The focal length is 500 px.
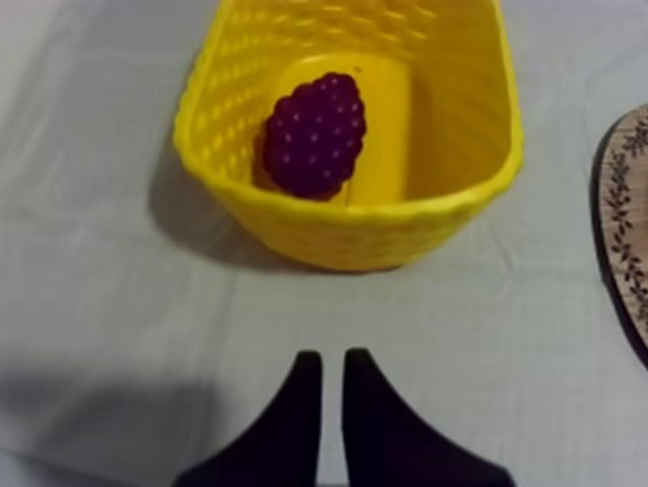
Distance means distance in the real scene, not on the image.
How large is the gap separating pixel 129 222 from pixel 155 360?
0.358ft

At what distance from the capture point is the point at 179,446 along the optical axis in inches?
11.45

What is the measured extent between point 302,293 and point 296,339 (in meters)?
0.032

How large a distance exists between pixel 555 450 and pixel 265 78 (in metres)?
0.349

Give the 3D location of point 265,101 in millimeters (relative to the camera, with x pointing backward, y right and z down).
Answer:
(-382, -46, -112)

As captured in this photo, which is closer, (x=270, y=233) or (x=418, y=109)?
(x=270, y=233)

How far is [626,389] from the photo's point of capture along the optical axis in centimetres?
29.8

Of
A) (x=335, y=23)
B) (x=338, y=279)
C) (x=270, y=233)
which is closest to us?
(x=270, y=233)

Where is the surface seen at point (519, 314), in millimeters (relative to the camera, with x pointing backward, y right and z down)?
(-326, 135, 49)

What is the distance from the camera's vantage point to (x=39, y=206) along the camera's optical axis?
0.365 meters

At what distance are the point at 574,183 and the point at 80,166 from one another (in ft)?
1.338

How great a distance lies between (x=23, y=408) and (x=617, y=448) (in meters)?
0.419

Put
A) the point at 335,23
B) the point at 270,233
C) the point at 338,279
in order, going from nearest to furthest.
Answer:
the point at 270,233
the point at 338,279
the point at 335,23

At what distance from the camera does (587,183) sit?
14.59 inches

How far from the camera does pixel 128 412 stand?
0.300 meters

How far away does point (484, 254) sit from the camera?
1.135ft

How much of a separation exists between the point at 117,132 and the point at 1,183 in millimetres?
118

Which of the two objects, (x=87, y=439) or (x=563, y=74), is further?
(x=563, y=74)

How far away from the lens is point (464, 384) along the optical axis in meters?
0.307

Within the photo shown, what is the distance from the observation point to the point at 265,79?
1.263 ft

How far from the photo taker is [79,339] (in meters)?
0.320

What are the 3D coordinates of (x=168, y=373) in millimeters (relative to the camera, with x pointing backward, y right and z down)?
(-311, -102, 85)

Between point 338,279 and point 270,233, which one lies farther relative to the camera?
point 338,279
